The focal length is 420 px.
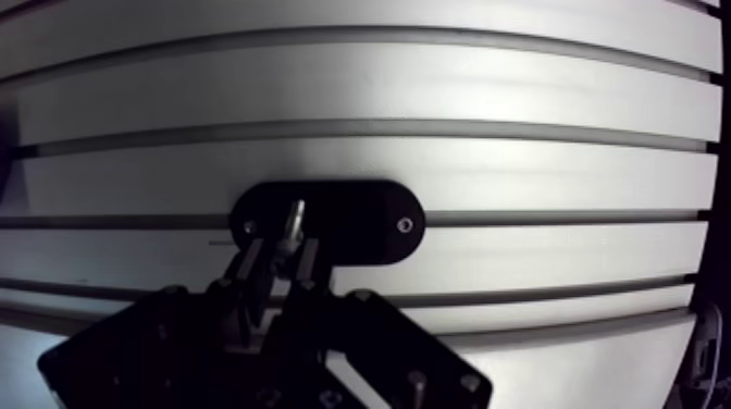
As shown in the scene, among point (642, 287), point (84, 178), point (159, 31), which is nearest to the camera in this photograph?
point (159, 31)

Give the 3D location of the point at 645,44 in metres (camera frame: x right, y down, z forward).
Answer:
(0.177, -0.107, 0.199)

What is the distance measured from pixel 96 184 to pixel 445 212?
0.213m

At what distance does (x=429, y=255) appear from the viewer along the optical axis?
0.234 metres

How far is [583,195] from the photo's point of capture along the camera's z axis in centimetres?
22.5

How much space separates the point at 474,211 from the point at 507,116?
0.057 m

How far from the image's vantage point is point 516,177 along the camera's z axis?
22.2 cm

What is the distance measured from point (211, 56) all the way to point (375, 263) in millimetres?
144

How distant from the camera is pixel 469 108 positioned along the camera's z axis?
0.694 ft

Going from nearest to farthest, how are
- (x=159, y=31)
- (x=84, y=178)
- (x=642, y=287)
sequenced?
(x=159, y=31), (x=84, y=178), (x=642, y=287)

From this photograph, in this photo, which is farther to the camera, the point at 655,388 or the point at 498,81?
the point at 655,388

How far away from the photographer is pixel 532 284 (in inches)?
9.44

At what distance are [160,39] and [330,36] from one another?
0.096 meters

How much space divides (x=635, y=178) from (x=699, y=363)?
0.181 metres

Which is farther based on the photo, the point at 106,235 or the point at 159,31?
the point at 106,235

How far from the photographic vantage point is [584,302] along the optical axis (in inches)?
9.66

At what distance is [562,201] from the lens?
226 mm

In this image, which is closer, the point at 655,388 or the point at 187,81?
the point at 187,81

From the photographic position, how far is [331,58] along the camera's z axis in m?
0.205

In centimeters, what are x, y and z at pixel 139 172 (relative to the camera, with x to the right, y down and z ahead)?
(-13.0, -2.6, 22.0)

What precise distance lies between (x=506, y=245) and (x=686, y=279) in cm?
17.2

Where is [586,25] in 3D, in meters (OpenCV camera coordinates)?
(0.131, -0.110, 0.197)

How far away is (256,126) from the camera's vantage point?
0.219 metres
